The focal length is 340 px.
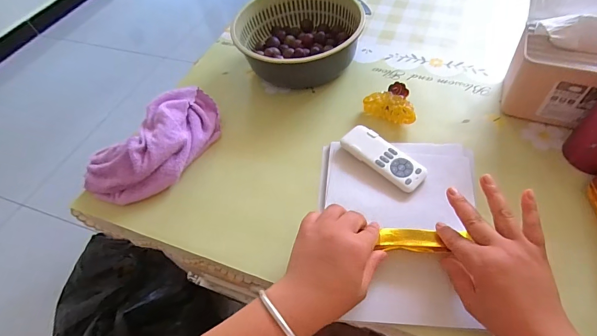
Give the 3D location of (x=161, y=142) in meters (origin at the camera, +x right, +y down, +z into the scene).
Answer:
(-0.184, -0.035, 0.477)

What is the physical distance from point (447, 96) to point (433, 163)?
0.488ft

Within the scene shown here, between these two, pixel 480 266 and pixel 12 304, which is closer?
pixel 480 266

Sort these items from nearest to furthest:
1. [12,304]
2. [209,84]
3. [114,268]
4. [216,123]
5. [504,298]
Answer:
[504,298] → [216,123] → [209,84] → [114,268] → [12,304]

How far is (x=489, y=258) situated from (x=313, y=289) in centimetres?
16.4

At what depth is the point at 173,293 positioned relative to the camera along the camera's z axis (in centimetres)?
75.2

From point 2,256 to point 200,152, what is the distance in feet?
3.138

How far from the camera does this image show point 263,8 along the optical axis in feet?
2.099

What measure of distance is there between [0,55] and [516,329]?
7.329ft

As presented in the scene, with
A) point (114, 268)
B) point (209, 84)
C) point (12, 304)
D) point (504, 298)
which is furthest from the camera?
point (12, 304)

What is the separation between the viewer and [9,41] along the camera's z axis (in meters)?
1.803

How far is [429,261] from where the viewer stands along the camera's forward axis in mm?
365

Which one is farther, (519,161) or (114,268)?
(114,268)

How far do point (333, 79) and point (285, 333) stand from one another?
16.61 inches

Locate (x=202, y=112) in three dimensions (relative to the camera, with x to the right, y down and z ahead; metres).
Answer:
(-0.152, -0.089, 0.554)

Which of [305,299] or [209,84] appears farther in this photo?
[209,84]

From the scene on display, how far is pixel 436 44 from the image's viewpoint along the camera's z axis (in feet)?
2.006

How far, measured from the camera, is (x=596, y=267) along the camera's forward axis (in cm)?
35.0

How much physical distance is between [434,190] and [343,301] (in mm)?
198

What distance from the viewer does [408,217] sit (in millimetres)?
407

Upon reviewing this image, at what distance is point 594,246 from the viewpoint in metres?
0.358

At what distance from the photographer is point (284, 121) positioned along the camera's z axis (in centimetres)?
56.5

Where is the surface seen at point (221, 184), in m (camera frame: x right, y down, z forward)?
(-0.108, 0.024, 0.493)
